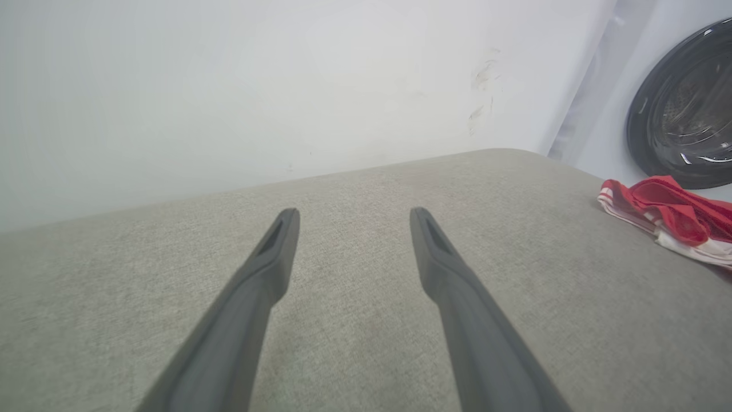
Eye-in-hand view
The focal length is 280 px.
[request] Length of the straight line joining the point at (231, 115) and the point at (190, 312)? Answer in centimeters. Format: JSON
[reply] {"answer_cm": 32.0}
[request] depth from camera for the point at (231, 115)
Answer in centimeters. Format: JSON
[reply] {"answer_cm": 40.3}
[request] So how far away from us is the point at (424, 316) in this picture? Answer in centimeters. Format: JSON
[reply] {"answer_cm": 17.0}
[request] Need depth of the point at (190, 312) from the camera. Answer in centimeters. Format: JSON
[reply] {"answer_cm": 15.8}
[request] Depth reading at the point at (517, 270)? Answer in centimeters. Format: JSON
[reply] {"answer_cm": 21.4}
[request] the point at (608, 390) or the point at (156, 84) nearer to camera
Format: JSON
[reply] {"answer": "point at (608, 390)"}
